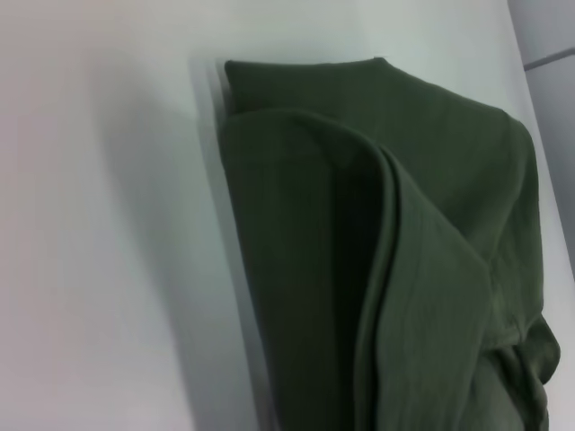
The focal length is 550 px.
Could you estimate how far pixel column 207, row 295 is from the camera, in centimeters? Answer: 18.7 centimeters.
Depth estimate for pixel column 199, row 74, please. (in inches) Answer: 8.1 inches.
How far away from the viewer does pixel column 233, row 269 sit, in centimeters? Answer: 19.9 centimeters.
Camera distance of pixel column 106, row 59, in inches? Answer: 6.8 inches.
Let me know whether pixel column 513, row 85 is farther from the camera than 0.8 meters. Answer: No.
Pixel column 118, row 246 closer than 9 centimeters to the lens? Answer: No.
